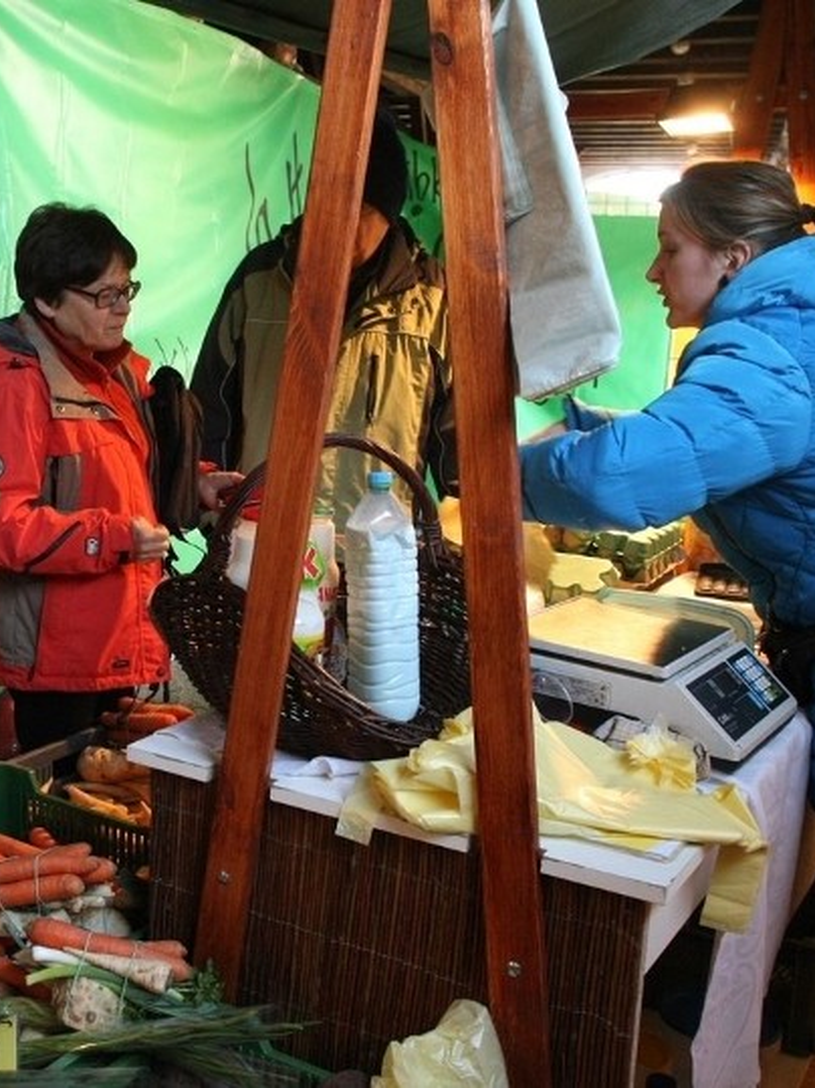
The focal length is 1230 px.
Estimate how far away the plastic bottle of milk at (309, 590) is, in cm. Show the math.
Endpoints: (315, 515), (315, 658)
Real size ≈ 20.0 cm
Apparent size = 658 - 515 = 143 px
Distance from the camera = focal length * real size / apparent size = 1230 * 20.0 / 143 = 172.0 cm
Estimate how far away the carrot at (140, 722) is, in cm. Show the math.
Endpoints: (102, 719), (190, 715)
Real size ≈ 17.3 cm
Apparent size = sqrt((190 - 102)^2 + (719 - 715)^2) = 88 px
Distance from the camera = focal length * real size / apparent size = 1230 * 17.3 / 88 = 241.8 cm
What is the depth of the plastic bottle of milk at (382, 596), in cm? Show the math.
Endpoints: (382, 471), (385, 718)
Real size ≈ 32.1 cm
Apparent size = sqrt((385 - 382)^2 + (718 - 471)^2) = 247 px
Distance from the camera = focal length * real size / apparent size = 1230 * 32.1 / 247 = 159.9 cm
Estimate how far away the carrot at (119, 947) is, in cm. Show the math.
Endpoints: (29, 924), (190, 965)
Real size ≈ 21.8 cm
Apparent size = sqrt((190 - 29)^2 + (965 - 924)^2) = 166 px
Distance from the camera = focal length * real size / apparent size = 1230 * 21.8 / 166 = 161.5 cm
